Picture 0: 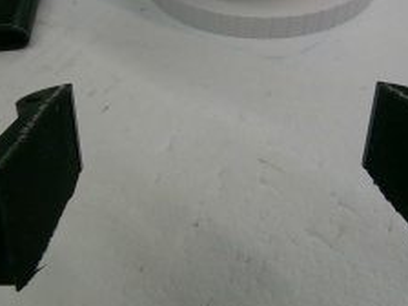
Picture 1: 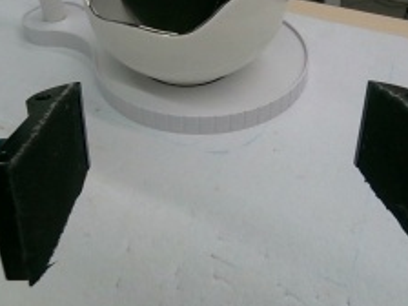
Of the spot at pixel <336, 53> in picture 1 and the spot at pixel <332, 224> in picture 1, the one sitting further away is the spot at pixel <336, 53> in picture 1.
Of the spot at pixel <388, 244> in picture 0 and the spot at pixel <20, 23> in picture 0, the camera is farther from the spot at pixel <20, 23> in picture 0.
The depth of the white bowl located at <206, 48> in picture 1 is 22.2cm.
